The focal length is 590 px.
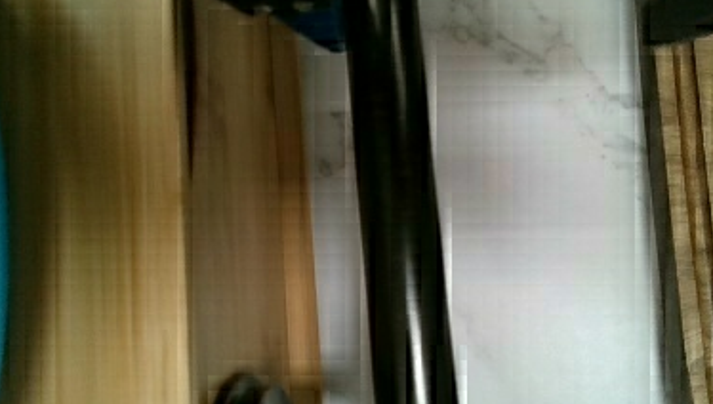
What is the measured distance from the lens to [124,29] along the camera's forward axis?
0.117 metres

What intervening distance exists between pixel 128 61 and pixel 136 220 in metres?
0.031

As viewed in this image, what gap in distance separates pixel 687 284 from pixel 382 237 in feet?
0.414

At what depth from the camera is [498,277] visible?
0.230m

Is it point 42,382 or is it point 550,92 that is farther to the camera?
point 550,92

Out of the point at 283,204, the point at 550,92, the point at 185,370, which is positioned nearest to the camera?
the point at 185,370

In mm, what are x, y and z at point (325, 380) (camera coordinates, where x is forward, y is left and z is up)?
(231, 12, -70)

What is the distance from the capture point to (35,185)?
11.5cm

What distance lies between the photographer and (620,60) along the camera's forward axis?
0.231 m

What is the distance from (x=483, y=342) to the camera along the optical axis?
8.97 inches

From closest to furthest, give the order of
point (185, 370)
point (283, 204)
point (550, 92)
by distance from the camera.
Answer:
point (185, 370), point (283, 204), point (550, 92)

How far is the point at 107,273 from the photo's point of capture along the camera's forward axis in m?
0.112

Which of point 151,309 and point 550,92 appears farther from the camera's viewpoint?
point 550,92

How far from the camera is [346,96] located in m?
0.246

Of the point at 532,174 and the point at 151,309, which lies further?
the point at 532,174

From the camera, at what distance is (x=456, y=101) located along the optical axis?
24.0 cm

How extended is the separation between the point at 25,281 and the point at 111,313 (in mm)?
18

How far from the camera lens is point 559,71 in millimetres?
235

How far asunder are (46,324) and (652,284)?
0.201m

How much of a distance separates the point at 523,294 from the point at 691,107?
0.093m

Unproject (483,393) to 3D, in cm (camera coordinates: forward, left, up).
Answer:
(22.6, -4.9, -7.4)

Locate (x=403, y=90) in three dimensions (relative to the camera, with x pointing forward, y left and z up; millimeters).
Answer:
(152, -12, 29)

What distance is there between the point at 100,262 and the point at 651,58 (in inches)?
8.09
